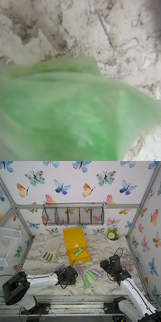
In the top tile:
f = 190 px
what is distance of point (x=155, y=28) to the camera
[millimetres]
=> roughly 104 millimetres
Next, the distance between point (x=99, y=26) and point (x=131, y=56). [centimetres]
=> roughly 2.3 centimetres
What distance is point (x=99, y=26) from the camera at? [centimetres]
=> roughly 9.6 centimetres
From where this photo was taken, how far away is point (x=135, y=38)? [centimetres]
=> roughly 10.2 centimetres
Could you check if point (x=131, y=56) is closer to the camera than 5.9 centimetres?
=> no
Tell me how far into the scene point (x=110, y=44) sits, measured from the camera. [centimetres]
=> roughly 9.9 centimetres
